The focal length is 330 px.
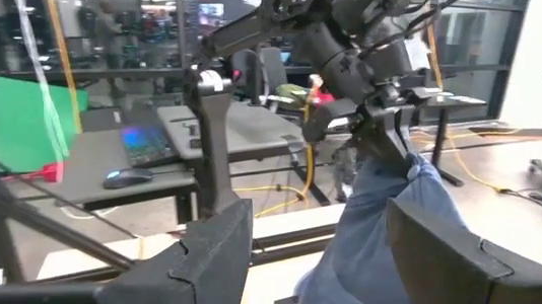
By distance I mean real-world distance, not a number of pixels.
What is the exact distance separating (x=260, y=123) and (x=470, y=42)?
14.293 feet

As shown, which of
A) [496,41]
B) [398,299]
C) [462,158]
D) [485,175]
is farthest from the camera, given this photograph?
[496,41]

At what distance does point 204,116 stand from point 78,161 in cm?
76.4

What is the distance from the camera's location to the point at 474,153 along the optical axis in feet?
12.171

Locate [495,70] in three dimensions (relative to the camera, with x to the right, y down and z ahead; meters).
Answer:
(3.293, -1.199, 4.583)

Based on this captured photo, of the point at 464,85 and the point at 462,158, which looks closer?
the point at 462,158

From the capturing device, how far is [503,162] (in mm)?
3426

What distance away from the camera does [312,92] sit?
2.709m

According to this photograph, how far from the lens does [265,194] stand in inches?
108.49

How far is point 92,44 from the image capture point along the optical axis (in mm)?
3463

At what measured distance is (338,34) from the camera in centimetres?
37.1

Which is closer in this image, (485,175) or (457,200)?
(457,200)

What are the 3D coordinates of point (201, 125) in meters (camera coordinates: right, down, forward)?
(-0.125, -0.049, 0.607)

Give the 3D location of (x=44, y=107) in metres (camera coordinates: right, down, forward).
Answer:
(-2.057, -0.401, 3.116)

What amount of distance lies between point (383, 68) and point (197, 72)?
0.333m

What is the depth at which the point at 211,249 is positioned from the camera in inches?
2.76

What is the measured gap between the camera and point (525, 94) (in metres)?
4.369

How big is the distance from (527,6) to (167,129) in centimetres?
520.6

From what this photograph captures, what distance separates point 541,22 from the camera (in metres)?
4.044

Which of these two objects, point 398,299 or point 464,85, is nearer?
point 398,299

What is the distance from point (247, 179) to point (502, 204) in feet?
7.217

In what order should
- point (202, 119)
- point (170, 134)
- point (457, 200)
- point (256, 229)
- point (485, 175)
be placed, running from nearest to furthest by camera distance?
point (202, 119)
point (256, 229)
point (170, 134)
point (457, 200)
point (485, 175)

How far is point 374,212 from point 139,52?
3.729 metres
